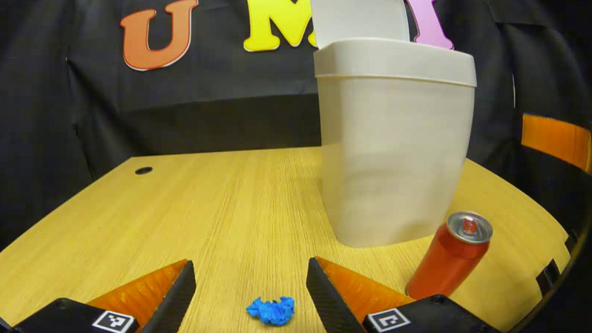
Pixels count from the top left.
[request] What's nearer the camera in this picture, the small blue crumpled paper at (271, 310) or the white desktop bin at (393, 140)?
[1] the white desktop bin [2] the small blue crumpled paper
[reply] [2] the small blue crumpled paper
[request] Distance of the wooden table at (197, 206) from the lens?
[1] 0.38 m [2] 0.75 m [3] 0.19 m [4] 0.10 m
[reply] [1] 0.38 m
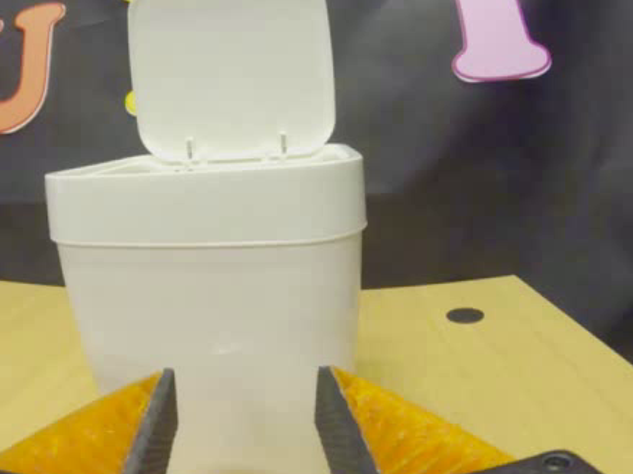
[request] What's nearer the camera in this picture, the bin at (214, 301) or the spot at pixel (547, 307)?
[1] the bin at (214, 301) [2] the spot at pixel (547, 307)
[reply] [1] the bin at (214, 301)
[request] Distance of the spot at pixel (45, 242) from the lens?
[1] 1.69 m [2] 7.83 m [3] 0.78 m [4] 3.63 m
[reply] [3] 0.78 m
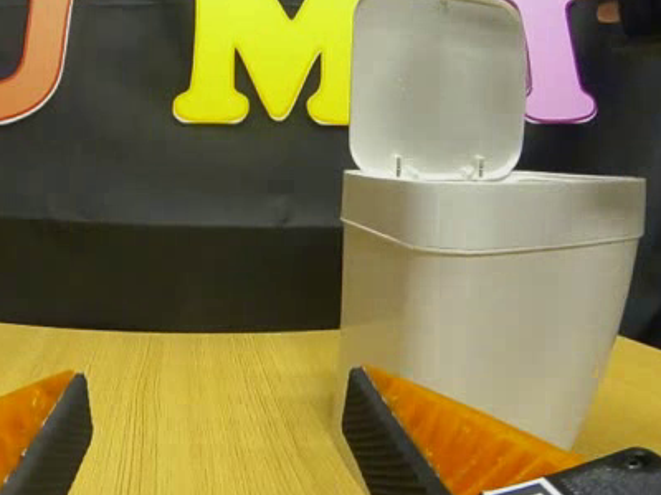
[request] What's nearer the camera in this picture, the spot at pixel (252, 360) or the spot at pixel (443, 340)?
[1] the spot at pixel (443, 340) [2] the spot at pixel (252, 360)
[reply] [1] the spot at pixel (443, 340)
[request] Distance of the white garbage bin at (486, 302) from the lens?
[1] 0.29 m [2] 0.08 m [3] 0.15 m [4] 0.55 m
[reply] [1] 0.29 m
